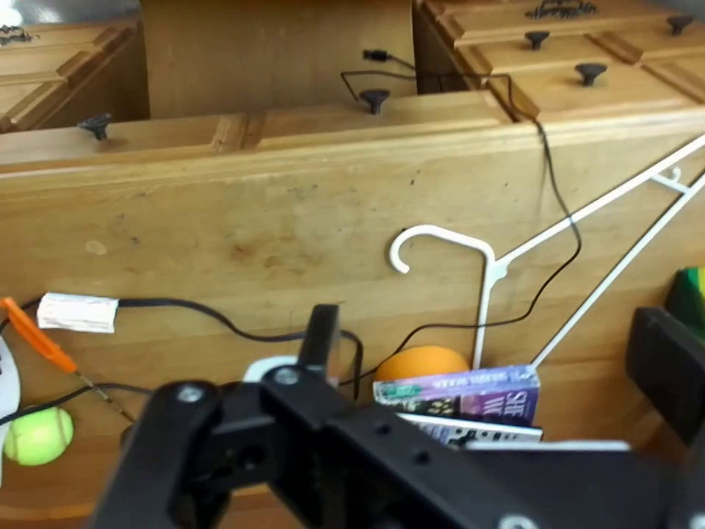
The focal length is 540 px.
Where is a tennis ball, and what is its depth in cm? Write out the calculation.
Position in the image: (39, 438)
Endpoints: (31, 414), (46, 462)
Span in pixels = √((46 - 31)² + (462 - 414)²) = 50 px
True span ≈ 5.4 cm
Depth = focal length · true span / span in pixels = 540 · 5.4 / 50 = 58.3 cm
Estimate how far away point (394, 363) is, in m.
0.598
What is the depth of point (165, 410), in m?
0.101
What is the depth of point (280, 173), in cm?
45.8
